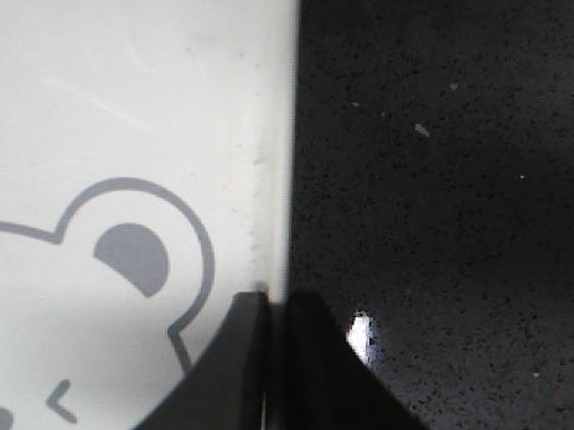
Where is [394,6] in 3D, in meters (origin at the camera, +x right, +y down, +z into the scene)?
(0.046, -0.090, 0.263)

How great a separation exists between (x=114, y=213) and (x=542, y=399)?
0.196 meters

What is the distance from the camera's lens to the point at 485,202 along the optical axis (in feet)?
0.848

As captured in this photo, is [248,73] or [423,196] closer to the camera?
[248,73]

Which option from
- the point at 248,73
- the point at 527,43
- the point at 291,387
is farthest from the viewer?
the point at 527,43

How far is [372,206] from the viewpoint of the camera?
0.266 m

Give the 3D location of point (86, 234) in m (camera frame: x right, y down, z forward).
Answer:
(-0.047, 0.005, 0.145)

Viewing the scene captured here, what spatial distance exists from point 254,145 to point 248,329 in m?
0.055

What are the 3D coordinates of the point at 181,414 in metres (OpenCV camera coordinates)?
(-0.013, 0.024, 0.077)

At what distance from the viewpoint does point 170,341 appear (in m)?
0.147

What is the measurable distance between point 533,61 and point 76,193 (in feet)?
0.643

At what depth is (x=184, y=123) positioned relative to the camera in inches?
5.46

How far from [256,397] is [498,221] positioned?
0.656ft

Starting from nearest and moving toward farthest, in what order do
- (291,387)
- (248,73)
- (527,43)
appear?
(291,387) → (248,73) → (527,43)

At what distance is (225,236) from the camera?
14.2 cm

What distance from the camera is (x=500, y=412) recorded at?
0.258 m

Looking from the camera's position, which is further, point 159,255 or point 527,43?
point 527,43

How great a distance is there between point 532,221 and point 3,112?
203 millimetres

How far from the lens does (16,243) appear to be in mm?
146

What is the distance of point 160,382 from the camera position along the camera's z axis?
0.150 metres

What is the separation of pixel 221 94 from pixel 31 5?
0.046 m

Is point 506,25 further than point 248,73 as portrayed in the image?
Yes

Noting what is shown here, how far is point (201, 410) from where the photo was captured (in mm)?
78
